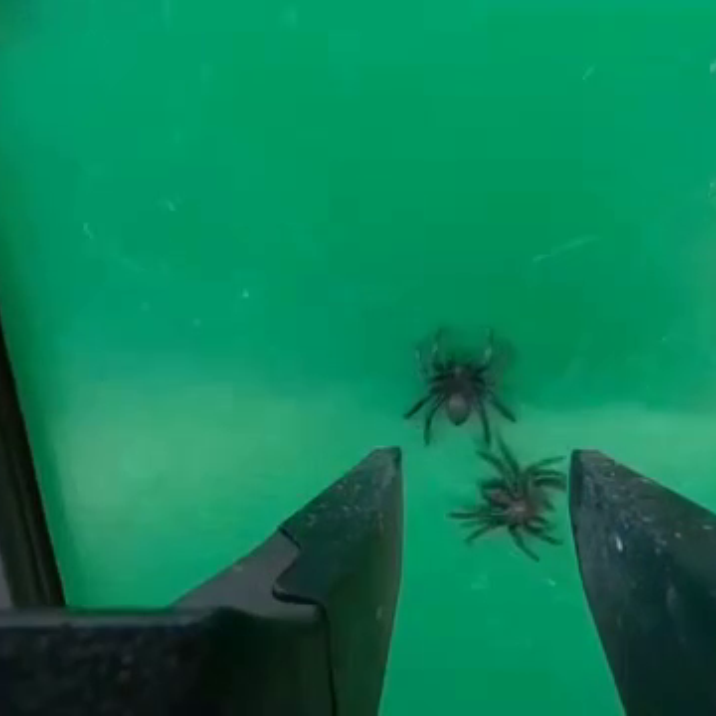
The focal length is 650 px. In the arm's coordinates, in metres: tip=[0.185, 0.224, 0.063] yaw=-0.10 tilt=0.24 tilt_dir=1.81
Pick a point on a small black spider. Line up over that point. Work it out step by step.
Small black spider: pixel (514, 506)
Where the gripper would land: (487, 401)
Offset right in the picture ≈ 0.007 m
Offset up in the picture ≈ -0.030 m
Picture right, in the arm's axes = (cos(yaw), sin(yaw)) = (cos(-0.10), sin(-0.10)) = (0.995, -0.100)
Picture up, in the arm's axes = (-sin(yaw), cos(yaw)) = (0.100, 0.995)
Move = offset right * picture right + offset up * picture up = 0.007 * (0.995, -0.100) + (-0.030) * (0.100, 0.995) = (0.004, -0.031) m
New position = tip + move = (0.185, 0.224) + (0.004, -0.031) = (0.189, 0.193) m
Distance to move = sqrt(0.004^2 + (-0.031)^2) = 0.031 m
Lined up already (within 0.02 m)? 0.031 >= 0.02, so no
